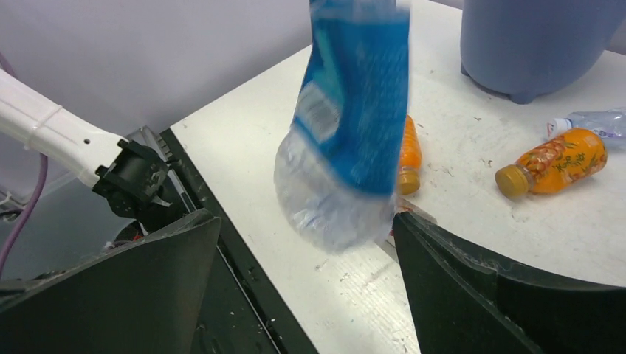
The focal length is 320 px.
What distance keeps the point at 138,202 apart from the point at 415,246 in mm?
419

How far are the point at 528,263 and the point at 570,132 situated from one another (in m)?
0.18

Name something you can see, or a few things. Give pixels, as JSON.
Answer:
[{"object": "black base rail", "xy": [222, 244]}]

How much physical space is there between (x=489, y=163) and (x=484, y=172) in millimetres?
19

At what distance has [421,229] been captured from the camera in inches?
4.55

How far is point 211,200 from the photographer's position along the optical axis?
545 mm

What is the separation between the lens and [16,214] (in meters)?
0.61

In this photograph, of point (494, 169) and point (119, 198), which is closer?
point (119, 198)

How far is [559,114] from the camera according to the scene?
0.50m

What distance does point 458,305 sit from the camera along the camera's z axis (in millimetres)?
85

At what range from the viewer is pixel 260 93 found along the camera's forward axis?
2.325 feet

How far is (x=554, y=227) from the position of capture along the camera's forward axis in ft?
1.28

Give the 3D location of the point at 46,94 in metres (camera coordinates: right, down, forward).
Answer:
(-0.479, -0.148, 0.573)

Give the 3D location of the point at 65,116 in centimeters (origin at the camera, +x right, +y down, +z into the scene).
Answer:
(-30.4, -7.5, 39.3)

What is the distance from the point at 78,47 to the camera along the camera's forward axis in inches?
22.16

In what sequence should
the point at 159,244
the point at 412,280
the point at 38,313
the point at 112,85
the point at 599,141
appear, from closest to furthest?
the point at 38,313 < the point at 159,244 < the point at 412,280 < the point at 599,141 < the point at 112,85

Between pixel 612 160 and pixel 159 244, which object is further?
pixel 612 160

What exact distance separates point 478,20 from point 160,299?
0.56m
